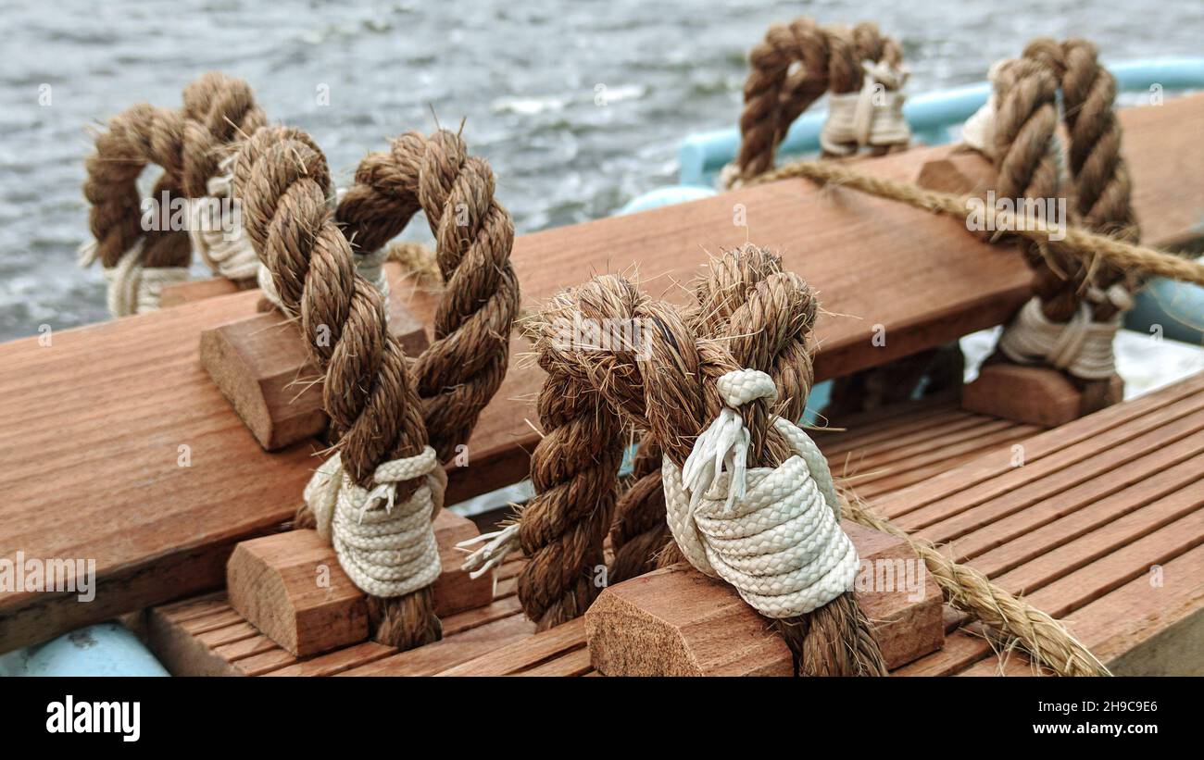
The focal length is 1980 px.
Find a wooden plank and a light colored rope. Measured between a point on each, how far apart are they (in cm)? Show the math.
Wooden plank: at (745, 636), depth ≈ 85.5 cm
Light colored rope: at (992, 604), depth ≈ 92.6 cm
Gap in the image plane ≈ 12.1 cm
Depth gap = 92.6 − 85.5 = 7.1 cm
Distance = √(gap in the image plane² + depth gap²) = √(12.1² + 7.1²) = 14.0 cm
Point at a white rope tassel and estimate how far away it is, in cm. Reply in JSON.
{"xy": [761, 511], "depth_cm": 85.0}
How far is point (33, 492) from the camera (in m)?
1.049
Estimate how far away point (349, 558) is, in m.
1.036
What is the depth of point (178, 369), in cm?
114.6
